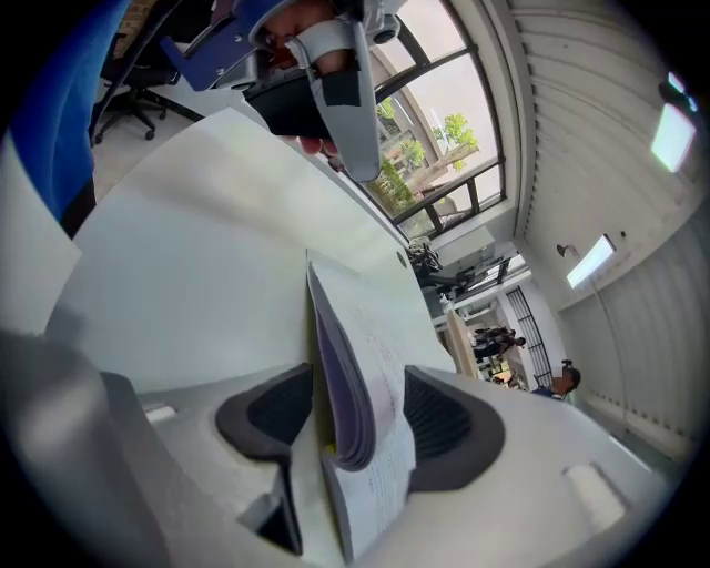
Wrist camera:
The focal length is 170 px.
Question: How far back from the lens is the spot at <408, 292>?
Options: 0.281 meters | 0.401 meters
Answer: 0.401 meters

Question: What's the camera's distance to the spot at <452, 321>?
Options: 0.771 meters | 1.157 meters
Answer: 1.157 meters

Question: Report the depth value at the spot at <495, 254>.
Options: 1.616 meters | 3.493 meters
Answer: 3.493 meters

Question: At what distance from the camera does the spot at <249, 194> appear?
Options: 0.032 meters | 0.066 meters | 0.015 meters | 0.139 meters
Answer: 0.139 meters

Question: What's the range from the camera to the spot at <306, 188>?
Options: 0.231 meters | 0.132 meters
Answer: 0.231 meters

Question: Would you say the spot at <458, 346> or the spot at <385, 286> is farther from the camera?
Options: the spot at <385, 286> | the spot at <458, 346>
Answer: the spot at <458, 346>

